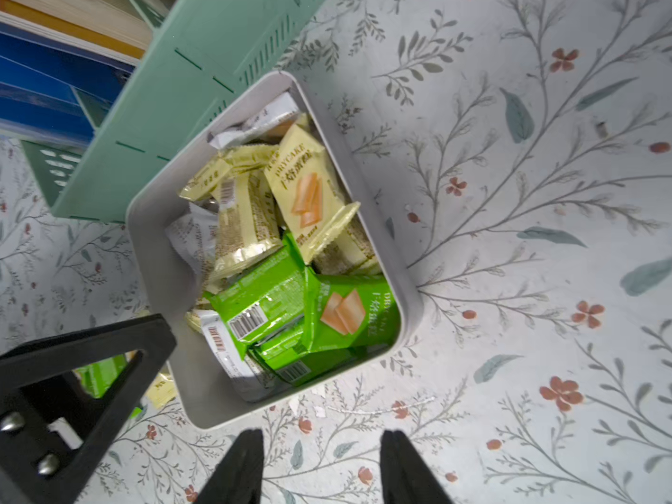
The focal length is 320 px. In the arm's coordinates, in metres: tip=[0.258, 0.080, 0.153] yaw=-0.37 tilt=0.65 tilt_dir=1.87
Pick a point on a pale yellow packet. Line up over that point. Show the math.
Pale yellow packet: pixel (317, 212)
Where the gripper would land: (413, 347)
Offset right in the picture ~ -0.047 m
Offset up in the picture ~ 0.083 m
Picture right, in the arm's axes = (cos(yaw), sin(yaw)) = (cos(-0.37), sin(-0.37)) = (0.932, -0.362)
Picture up, in the arm's axes = (-sin(yaw), cos(yaw)) = (0.362, 0.932)
Move = offset right * picture right + offset up * picture up = -0.047 * (0.932, -0.362) + 0.083 * (0.362, 0.932) = (-0.014, 0.094) m
Target = tip + move = (0.258, 0.080) + (-0.014, 0.094) = (0.244, 0.174) m
Distance to move = sqrt((-0.014)**2 + 0.094**2) = 0.095 m
Already lined up (within 0.02 m)? 0.095 >= 0.02, so no
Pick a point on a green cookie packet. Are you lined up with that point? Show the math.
Green cookie packet: pixel (352, 316)
Where the gripper would land: (413, 347)
Offset right in the picture ~ -0.031 m
Offset up in the picture ~ 0.022 m
Picture right, in the arm's axes = (cos(yaw), sin(yaw)) = (cos(-0.37), sin(-0.37)) = (0.932, -0.362)
Picture up, in the arm's axes = (-sin(yaw), cos(yaw)) = (0.362, 0.932)
Move = offset right * picture right + offset up * picture up = -0.031 * (0.932, -0.362) + 0.022 * (0.362, 0.932) = (-0.021, 0.032) m
Target = tip + move = (0.258, 0.080) + (-0.021, 0.032) = (0.237, 0.112) m
Distance to move = sqrt((-0.021)**2 + 0.032**2) = 0.038 m
Lined up (within 0.02 m)? 0.038 >= 0.02, so no
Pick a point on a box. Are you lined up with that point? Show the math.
Box: pixel (213, 404)
Where the gripper would land: (413, 347)
Offset right in the picture ~ -0.149 m
Offset up in the picture ~ -0.048 m
Picture right, in the arm's axes = (cos(yaw), sin(yaw)) = (cos(-0.37), sin(-0.37)) = (0.932, -0.362)
Picture up, in the arm's axes = (-sin(yaw), cos(yaw)) = (0.362, 0.932)
Move = offset right * picture right + offset up * picture up = -0.149 * (0.932, -0.362) + (-0.048) * (0.362, 0.932) = (-0.156, 0.009) m
Target = tip + move = (0.258, 0.080) + (-0.156, 0.009) = (0.102, 0.089) m
Distance to move = sqrt((-0.156)**2 + 0.009**2) = 0.156 m
Lined up (within 0.02 m)? 0.156 >= 0.02, so no
